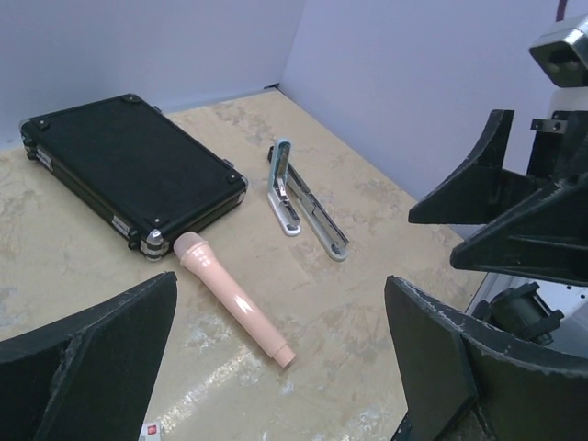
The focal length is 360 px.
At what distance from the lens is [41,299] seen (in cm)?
43.4

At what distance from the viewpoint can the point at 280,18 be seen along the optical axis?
85.7cm

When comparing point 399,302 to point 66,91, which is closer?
point 399,302

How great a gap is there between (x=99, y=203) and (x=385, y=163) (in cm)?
65.7

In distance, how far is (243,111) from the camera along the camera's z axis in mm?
864

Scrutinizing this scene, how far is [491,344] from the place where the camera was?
7.8 cm

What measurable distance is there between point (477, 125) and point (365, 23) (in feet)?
1.127

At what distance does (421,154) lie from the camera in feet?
2.768

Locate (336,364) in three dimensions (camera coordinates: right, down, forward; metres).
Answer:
(0.053, 0.201, 0.510)

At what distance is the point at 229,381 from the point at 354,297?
24.9 centimetres

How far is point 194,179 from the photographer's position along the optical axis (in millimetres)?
569

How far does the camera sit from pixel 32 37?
51.0cm

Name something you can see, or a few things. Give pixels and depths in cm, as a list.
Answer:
- stapler [299, 197]: 70.4 cm

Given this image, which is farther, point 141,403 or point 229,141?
point 229,141

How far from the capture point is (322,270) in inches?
24.28

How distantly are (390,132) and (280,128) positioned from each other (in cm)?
26.9

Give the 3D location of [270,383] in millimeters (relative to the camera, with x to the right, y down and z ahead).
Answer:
(-38, 207, 461)

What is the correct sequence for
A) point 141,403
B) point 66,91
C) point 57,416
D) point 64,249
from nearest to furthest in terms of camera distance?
point 57,416, point 141,403, point 64,249, point 66,91
